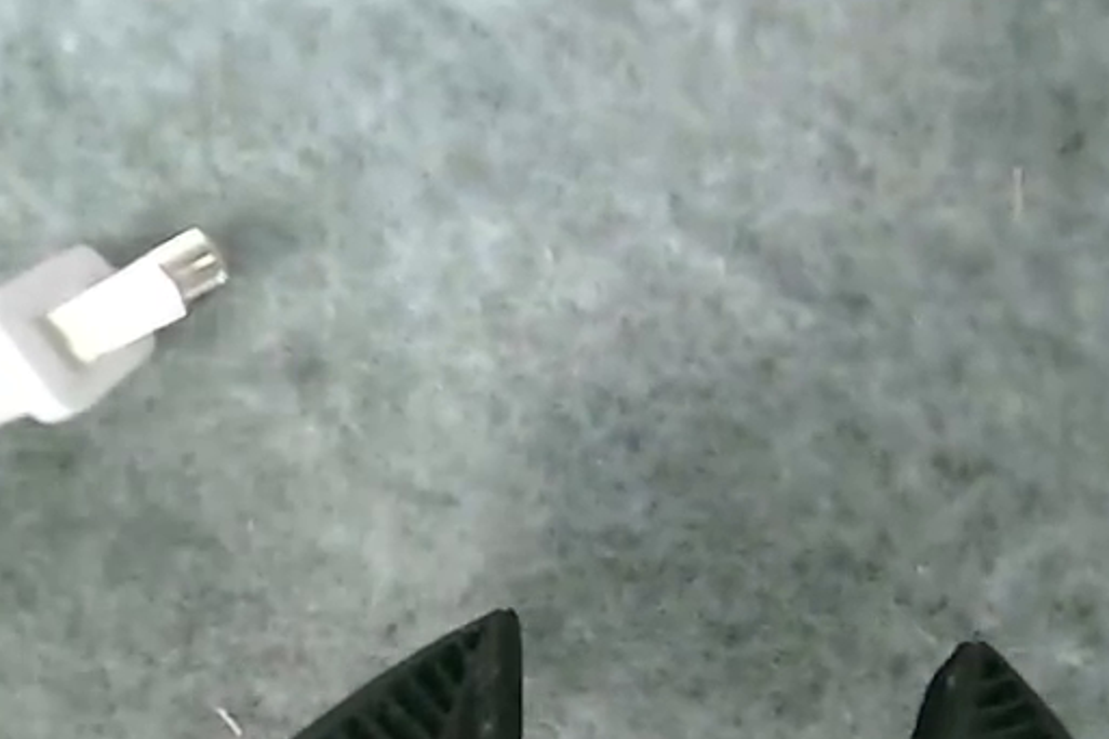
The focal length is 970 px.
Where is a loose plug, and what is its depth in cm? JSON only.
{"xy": [63, 333], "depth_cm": 10.7}
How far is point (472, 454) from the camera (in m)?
0.126
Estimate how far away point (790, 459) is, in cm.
12.8
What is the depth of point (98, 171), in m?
0.118
